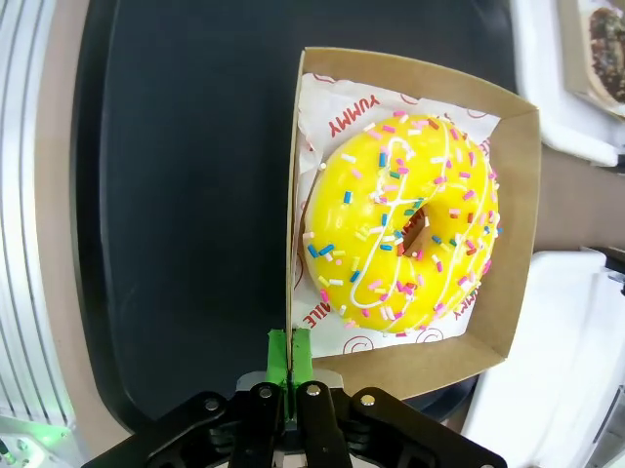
Q1. So is pixel x=195, y=338 further from the camera than 10 cm, would you say?
A1. yes

Q2. So is pixel x=143, y=308 further from the camera than 10 cm, would you say?
A2. yes

Q3. So is pixel x=187, y=158 further from the camera than 28 cm, would you say?
A3. no

Q4. So is pixel x=105, y=155 further from the camera than 40 cm, would you say?
A4. no

Q5. So is pixel x=314, y=399 further from the camera than 5 cm, would you say?
A5. yes

Q6. So is pixel x=496, y=96 further from the camera than 20 cm, would you say?
A6. no

